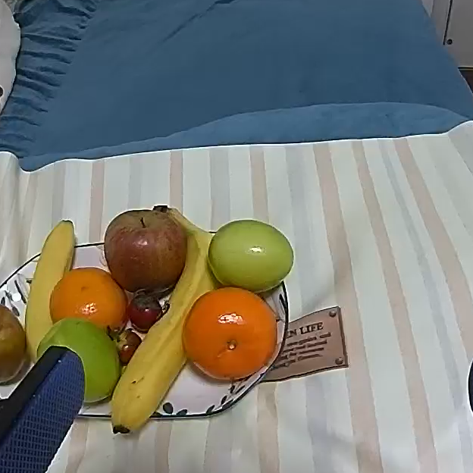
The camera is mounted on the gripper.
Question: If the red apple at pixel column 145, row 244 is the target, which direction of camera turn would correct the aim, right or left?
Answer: Left.

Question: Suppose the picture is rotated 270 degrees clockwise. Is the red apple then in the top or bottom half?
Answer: Bottom.

